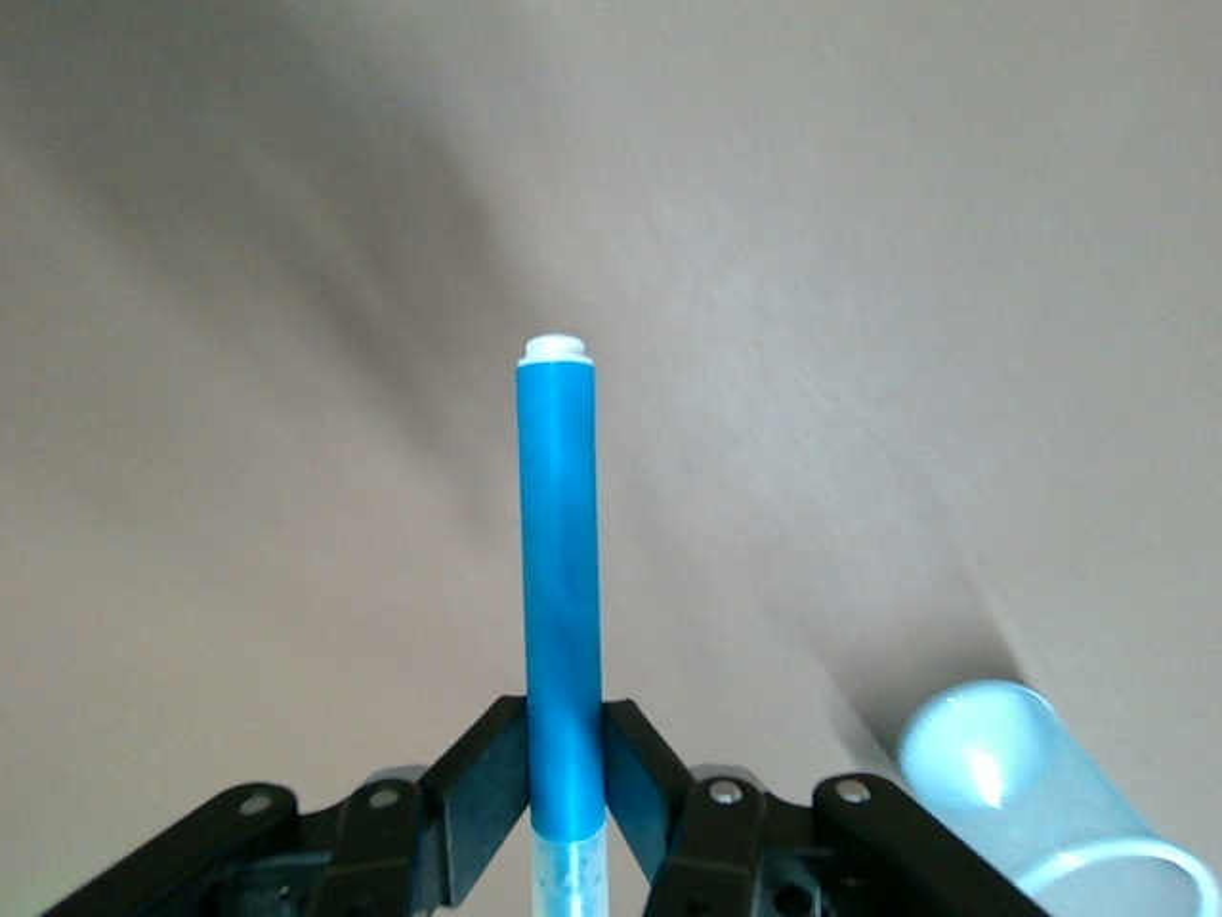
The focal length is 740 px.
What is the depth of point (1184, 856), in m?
0.276
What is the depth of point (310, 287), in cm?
26.6
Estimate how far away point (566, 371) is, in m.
0.142
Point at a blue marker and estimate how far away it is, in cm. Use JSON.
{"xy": [564, 595], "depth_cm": 14.2}
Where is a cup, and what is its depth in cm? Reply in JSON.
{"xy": [1041, 791], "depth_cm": 30.3}
